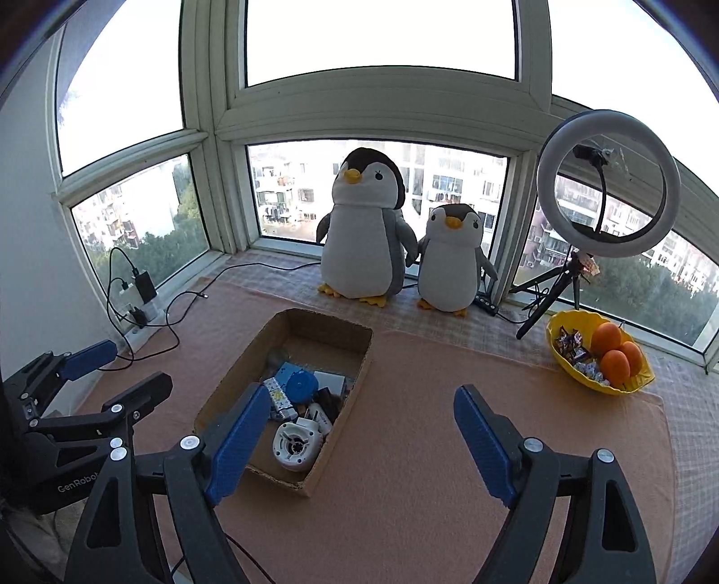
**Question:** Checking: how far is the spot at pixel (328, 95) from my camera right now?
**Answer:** 40.5 centimetres

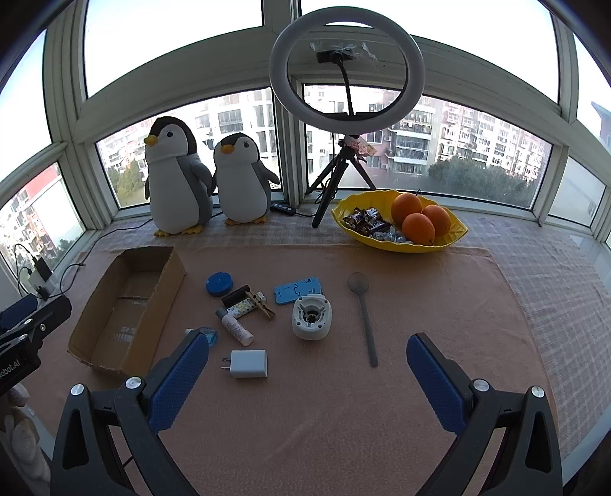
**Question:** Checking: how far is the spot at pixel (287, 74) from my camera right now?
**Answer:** 29.2 centimetres

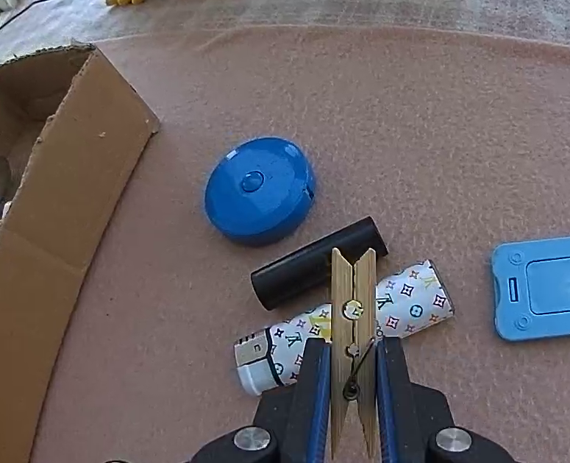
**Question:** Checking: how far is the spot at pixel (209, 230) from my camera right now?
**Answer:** 21.1 centimetres

